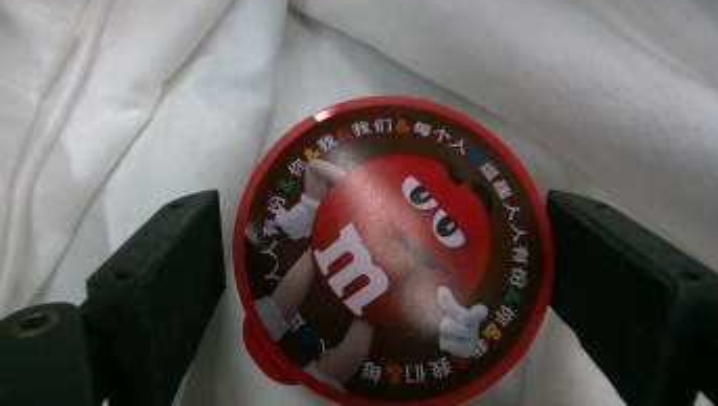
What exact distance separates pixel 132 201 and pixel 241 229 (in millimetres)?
63

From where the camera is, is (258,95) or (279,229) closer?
(279,229)

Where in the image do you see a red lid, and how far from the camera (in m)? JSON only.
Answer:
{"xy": [392, 252], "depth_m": 0.088}

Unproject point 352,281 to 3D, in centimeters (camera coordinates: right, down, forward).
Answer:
(-0.1, 1.5, 8.6)

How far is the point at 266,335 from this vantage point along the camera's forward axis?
0.282 feet

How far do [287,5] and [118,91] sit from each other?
6.8 centimetres

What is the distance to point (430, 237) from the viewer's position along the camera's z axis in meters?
0.089

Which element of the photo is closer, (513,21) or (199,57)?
(513,21)

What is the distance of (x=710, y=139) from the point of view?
10.4 centimetres

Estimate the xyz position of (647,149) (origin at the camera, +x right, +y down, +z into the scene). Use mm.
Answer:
(71, -13, 114)

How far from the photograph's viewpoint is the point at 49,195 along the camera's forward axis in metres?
0.139

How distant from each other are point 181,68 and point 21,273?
8.1 centimetres

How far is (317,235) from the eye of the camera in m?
0.088

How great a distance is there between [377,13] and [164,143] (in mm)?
83

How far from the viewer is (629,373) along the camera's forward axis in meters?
0.073

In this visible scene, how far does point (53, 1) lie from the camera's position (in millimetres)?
140

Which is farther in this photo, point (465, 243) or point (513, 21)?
point (513, 21)

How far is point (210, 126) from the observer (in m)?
0.147
